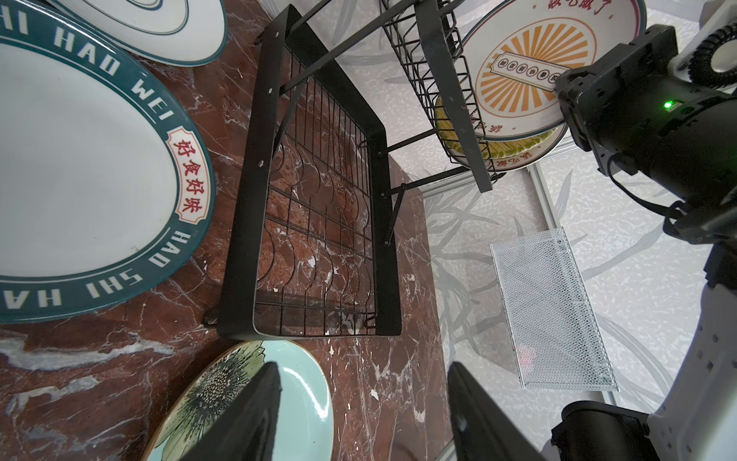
shallower of the point at (325, 324) and the point at (89, 143) - The point at (89, 143)
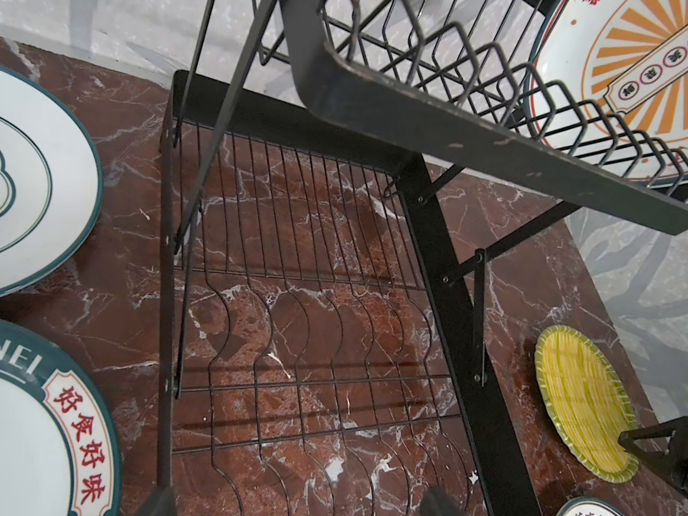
shallower of the point at (9, 274) and the point at (354, 459) - The point at (9, 274)
